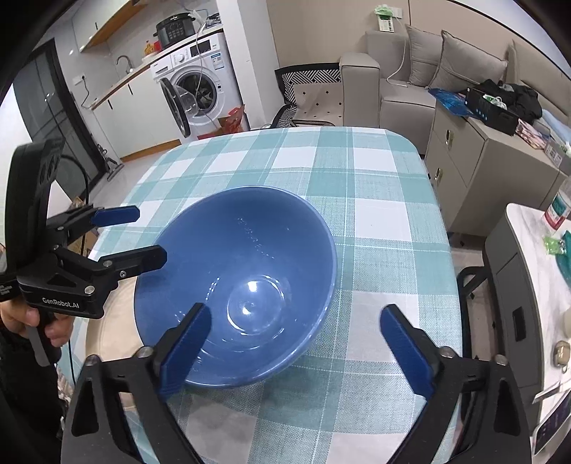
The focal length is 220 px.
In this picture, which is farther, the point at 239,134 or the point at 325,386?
the point at 239,134

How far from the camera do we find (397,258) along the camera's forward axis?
0.238 metres

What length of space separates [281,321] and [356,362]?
0.084 metres

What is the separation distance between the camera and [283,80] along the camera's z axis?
1.354 m

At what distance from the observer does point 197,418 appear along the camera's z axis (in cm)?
15.9

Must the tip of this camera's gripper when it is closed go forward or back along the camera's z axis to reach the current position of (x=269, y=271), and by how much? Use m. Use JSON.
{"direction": "forward", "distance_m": 0.074}

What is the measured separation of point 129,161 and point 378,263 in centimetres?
273.5

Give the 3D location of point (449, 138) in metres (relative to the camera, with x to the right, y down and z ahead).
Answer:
(0.504, -0.355, 0.519)

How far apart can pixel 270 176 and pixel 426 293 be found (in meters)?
0.299

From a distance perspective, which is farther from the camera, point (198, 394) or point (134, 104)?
point (134, 104)

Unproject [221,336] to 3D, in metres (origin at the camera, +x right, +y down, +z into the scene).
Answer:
(-0.064, 0.078, 0.171)

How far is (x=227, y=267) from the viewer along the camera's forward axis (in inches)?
8.09

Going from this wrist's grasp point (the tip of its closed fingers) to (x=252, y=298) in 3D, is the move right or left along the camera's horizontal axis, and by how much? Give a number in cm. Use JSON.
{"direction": "left", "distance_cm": 4.1}

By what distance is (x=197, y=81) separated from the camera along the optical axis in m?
1.003

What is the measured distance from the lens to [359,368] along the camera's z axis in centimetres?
17.9

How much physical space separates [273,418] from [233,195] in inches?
8.42

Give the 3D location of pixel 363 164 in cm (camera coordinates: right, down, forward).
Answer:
(11.8, -14.2, 34.9)

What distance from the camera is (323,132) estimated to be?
0.433 meters

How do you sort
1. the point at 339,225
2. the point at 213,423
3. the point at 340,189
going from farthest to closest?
the point at 340,189, the point at 339,225, the point at 213,423

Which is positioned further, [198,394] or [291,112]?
[291,112]

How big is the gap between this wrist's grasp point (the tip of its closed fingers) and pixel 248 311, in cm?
8.0

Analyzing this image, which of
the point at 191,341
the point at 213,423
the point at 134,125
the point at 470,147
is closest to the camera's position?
the point at 191,341

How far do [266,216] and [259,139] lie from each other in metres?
0.349

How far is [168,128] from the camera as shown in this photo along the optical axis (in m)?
1.442

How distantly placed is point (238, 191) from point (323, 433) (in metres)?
0.238

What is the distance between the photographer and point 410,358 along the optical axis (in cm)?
7.5

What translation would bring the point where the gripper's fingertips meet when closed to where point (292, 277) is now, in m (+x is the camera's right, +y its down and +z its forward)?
(-0.004, -0.010, 0.057)
